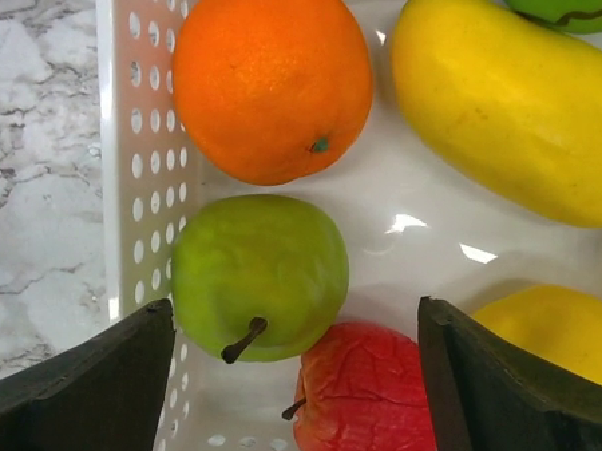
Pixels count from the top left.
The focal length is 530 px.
Carrying the green fruit located at column 258, row 260 to the yellow mango located at column 526, row 107 means a horizontal move to the right in the frame.
The red fruit located at column 363, row 424 is, relative to the gripper in this image, on the right.
To place the white basket located at column 426, row 233 at the green fruit located at column 258, row 260, the robot would have to move it horizontally to the left in the image.
